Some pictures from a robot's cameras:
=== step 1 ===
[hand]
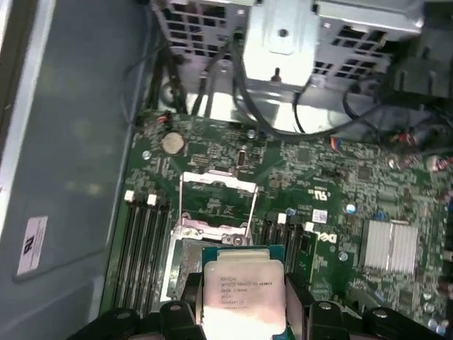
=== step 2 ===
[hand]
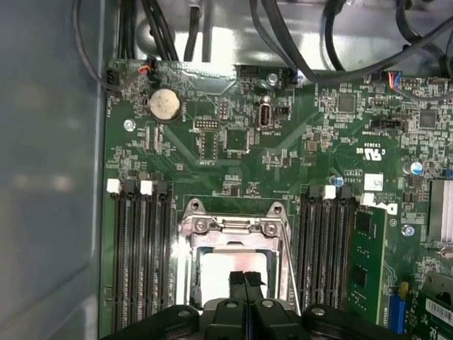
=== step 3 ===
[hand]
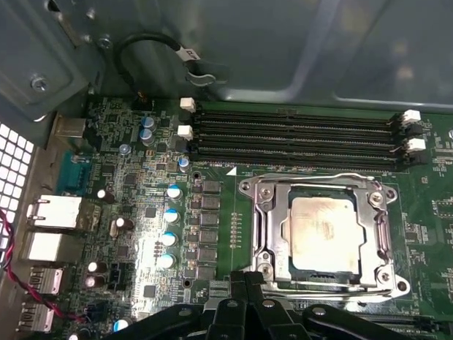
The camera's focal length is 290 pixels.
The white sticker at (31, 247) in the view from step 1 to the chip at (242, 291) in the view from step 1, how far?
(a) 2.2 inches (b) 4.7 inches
b
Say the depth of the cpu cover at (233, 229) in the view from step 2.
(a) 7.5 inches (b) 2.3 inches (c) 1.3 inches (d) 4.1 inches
a
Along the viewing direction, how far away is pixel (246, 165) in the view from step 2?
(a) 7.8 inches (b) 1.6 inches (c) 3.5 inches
a
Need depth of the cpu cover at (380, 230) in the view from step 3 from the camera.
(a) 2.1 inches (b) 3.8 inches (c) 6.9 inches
c
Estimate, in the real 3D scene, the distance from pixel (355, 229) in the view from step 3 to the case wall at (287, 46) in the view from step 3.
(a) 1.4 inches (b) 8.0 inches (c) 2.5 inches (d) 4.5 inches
d
